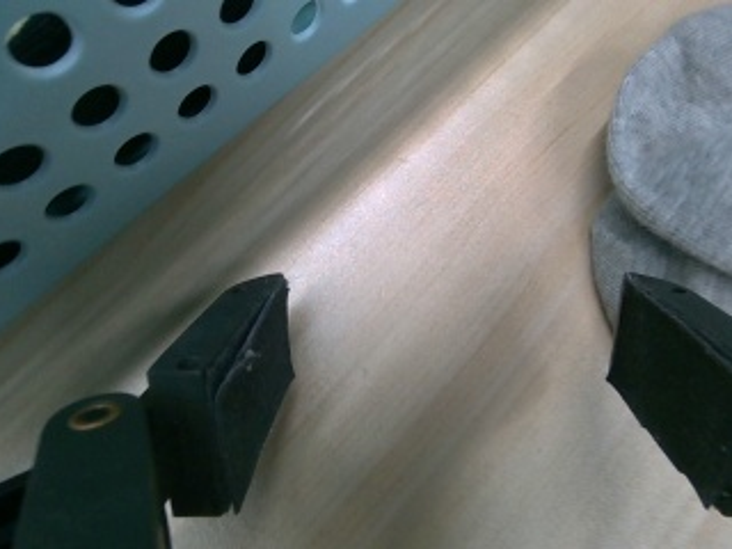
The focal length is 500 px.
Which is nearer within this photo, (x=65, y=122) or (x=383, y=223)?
(x=65, y=122)

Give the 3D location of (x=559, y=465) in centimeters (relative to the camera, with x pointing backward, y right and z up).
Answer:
(-11.1, 4.5, -4.4)

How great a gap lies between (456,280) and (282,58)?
65 mm

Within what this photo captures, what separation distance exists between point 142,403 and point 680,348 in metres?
0.078

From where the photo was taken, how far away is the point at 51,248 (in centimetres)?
10.2

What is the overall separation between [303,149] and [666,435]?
0.099 metres

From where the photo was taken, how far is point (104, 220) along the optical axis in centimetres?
10.8

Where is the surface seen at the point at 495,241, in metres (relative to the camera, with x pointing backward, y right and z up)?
(-0.123, 0.033, 0.008)

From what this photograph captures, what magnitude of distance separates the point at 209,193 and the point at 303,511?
0.076m

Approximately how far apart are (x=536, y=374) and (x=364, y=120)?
0.252ft

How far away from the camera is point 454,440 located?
111 mm

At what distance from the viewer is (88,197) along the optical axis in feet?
0.327

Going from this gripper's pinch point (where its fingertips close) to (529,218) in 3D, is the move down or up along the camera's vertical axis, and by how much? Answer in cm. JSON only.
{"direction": "up", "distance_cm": 2.2}

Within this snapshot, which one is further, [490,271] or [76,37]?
[490,271]

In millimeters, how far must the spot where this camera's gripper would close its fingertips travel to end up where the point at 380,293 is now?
16

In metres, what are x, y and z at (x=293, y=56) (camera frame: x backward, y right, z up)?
(-0.115, -0.016, 0.050)

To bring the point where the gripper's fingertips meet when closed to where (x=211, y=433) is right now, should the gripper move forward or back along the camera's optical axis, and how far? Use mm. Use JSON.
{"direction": "back", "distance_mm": 46}

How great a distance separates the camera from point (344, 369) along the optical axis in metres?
0.114

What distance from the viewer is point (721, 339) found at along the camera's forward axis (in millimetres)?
68

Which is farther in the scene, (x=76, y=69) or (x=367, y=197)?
(x=367, y=197)

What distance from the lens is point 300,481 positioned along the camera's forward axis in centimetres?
10.8

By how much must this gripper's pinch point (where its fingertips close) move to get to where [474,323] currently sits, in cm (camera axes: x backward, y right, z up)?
(-0.5, 0.8, -0.4)

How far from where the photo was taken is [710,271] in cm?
11.7

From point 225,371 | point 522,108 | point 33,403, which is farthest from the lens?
point 522,108

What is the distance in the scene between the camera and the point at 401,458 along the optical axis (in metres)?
0.110

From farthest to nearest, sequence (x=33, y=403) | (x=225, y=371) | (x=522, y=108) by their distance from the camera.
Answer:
(x=522, y=108) > (x=33, y=403) > (x=225, y=371)

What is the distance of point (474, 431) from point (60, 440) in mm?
81
